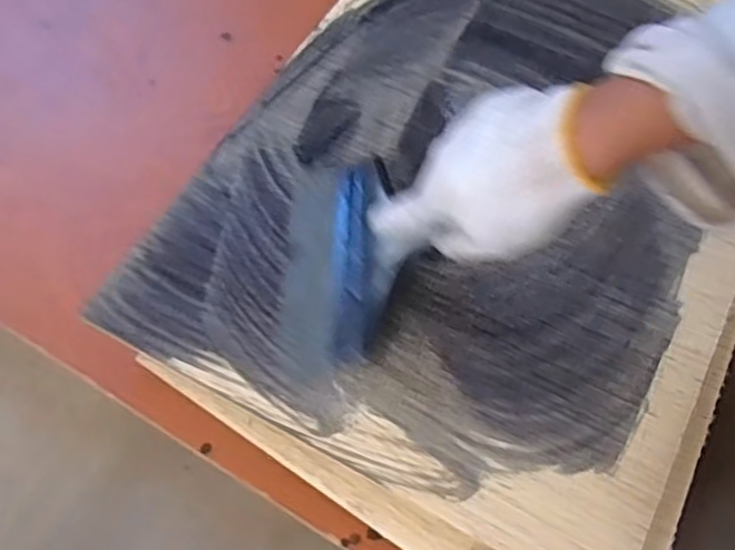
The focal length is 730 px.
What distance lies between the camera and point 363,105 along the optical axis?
630 mm

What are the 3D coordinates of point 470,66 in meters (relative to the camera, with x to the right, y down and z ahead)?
(0.092, -0.186, 0.631)

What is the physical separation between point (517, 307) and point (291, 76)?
0.29 metres

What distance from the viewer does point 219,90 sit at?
2.359ft

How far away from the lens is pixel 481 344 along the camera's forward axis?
1.722 feet

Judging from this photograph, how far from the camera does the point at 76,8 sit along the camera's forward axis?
0.79m

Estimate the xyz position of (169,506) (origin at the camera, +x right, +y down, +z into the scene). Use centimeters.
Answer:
(-16.2, 19.2, 65.2)

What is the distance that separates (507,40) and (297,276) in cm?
29.4

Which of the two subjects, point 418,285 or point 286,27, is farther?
point 286,27

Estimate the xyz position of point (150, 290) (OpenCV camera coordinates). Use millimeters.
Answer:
(-160, 10, 576)

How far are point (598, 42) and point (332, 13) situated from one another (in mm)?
249

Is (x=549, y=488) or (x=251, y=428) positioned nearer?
(x=549, y=488)

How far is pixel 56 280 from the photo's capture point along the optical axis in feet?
2.11

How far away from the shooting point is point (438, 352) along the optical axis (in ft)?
1.73

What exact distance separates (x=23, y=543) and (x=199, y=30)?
491 millimetres

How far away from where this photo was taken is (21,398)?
71.1 cm

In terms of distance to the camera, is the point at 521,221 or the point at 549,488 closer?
the point at 521,221

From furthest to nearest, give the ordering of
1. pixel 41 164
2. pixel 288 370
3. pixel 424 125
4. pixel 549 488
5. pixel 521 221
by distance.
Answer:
1. pixel 41 164
2. pixel 424 125
3. pixel 288 370
4. pixel 549 488
5. pixel 521 221

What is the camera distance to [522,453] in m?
0.49

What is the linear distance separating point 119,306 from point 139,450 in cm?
16.6

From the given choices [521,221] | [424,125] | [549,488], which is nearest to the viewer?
[521,221]

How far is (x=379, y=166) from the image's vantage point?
1.814ft

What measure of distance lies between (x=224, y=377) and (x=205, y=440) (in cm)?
6.2
